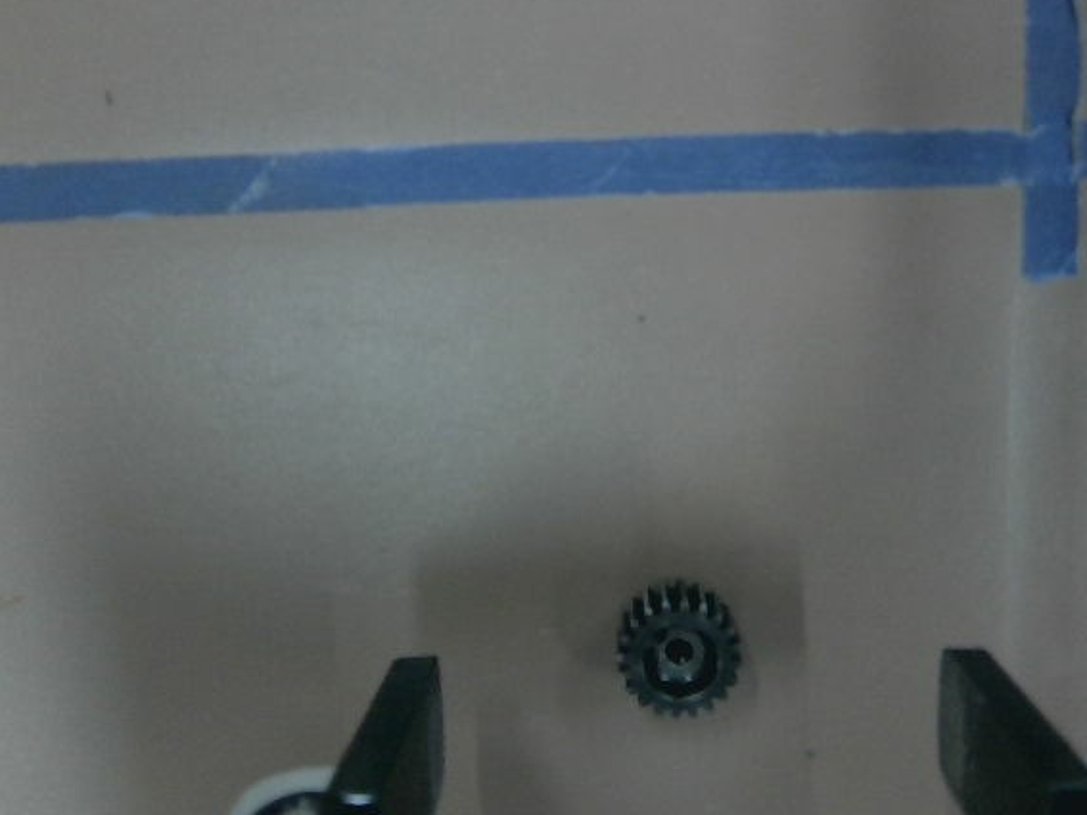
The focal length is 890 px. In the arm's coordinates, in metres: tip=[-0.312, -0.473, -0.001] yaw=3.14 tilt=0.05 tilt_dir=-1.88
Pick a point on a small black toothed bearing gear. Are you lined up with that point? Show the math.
Small black toothed bearing gear: at (677, 643)
Where the gripper would land: (685, 677)
Error right in the image ≈ -0.001 m
Error up in the image ≈ 0.006 m
Image right, in the arm's axes = (cos(yaw), sin(yaw)) = (cos(3.14), sin(3.14)) = (-1.000, 0.002)
Image up, in the arm's axes = (-sin(yaw), cos(yaw)) = (-0.002, -1.000)
Move = error right × image right + error up × image up = -0.001 × (-1.000, 0.002) + 0.006 × (-0.002, -1.000) = (0.001, -0.006) m
New position = tip + move = (-0.312, -0.473) + (0.001, -0.006) = (-0.311, -0.479) m
Distance to move = √(0.001² + (-0.006)²) = 0.006 m
Lined up (within 0.02 m)? 0.006 < 0.02, so yes
